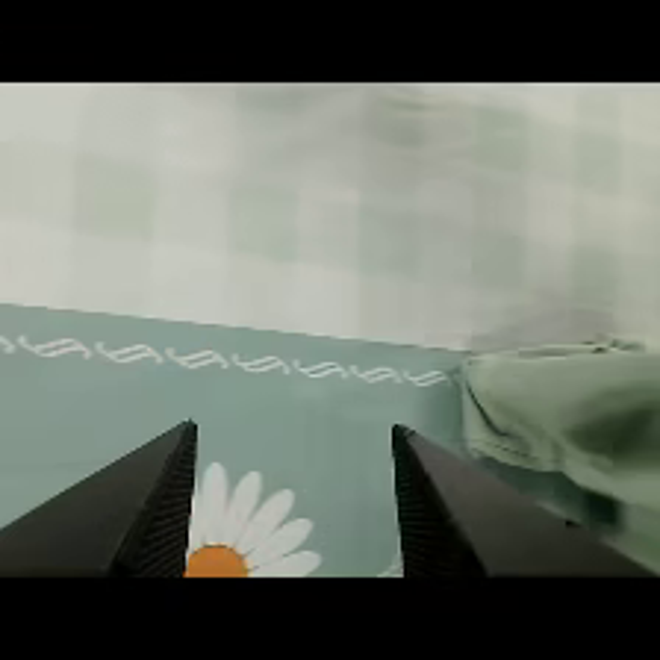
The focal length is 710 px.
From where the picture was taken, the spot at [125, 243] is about 35 centimetres away.
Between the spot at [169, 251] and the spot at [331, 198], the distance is 10 centimetres.
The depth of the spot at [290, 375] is 38 centimetres.
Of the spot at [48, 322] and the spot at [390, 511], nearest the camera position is the spot at [48, 322].
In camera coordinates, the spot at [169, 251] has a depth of 36 centimetres.
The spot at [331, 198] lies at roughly 40 centimetres from the camera.
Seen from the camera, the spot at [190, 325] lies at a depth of 36 centimetres.
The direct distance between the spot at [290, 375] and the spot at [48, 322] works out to 13 centimetres.
